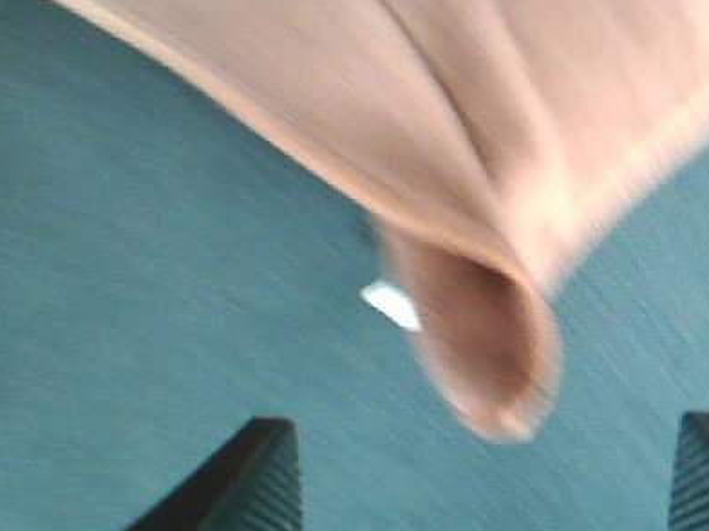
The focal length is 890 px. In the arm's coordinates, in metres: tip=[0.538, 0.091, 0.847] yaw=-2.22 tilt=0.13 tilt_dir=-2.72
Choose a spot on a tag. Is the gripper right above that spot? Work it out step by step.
Tag: pixel (389, 302)
Where the gripper would land: (431, 217)
Gap right in the picture ≈ -0.009 m
Gap up in the picture ≈ -0.032 m
Picture right, in the arm's axes = (cos(yaw), sin(yaw)) = (cos(-2.22), sin(-2.22)) = (-0.605, -0.797)
Picture up, in the arm's axes = (-sin(yaw), cos(yaw)) = (0.797, -0.605)
Move = gap right × picture right + gap up × picture up = -0.009 × (-0.605, -0.797) + (-0.032) × (0.797, -0.605) = (-0.020, 0.027) m
Goal = tip + move = (0.538, 0.091) + (-0.020, 0.027) = (0.518, 0.118) m
Length of the move = √((-0.020)² + 0.027²) = 0.034 m
Lined up (within 0.02 m)? 0.034 ≥ 0.02, so no
